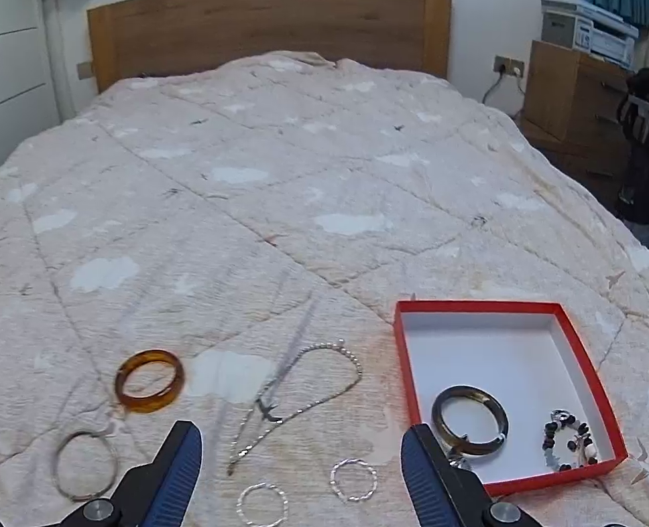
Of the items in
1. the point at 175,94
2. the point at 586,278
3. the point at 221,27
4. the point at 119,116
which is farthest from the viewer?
the point at 221,27

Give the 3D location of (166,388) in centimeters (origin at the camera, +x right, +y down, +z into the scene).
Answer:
(-15.2, 11.7, 36.5)

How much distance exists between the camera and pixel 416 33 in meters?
1.592

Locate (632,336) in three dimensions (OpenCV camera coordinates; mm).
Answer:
(421, 80, 442)

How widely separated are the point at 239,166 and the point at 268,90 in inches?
22.10

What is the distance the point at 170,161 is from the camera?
85.9 centimetres

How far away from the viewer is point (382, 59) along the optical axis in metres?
1.650

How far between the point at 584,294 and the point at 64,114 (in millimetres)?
2177

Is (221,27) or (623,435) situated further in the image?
(221,27)

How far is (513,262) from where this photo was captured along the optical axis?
56.8 centimetres

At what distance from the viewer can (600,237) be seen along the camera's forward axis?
62.9 cm

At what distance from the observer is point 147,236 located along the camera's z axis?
1.943 ft

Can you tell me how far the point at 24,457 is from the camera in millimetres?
281

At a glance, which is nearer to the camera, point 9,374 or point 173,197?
point 9,374

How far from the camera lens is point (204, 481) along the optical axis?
0.290 m

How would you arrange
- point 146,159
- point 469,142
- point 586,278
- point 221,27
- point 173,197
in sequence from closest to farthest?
point 586,278, point 173,197, point 146,159, point 469,142, point 221,27

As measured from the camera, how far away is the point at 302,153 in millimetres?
892

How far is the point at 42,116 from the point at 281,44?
44.43 inches

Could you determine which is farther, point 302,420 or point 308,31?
point 308,31

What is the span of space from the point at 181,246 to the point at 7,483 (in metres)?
0.393

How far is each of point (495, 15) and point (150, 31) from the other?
1538 mm

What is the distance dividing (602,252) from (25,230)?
1.042 metres

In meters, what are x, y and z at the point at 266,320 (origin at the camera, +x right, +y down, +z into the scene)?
(-0.064, 0.062, 0.449)
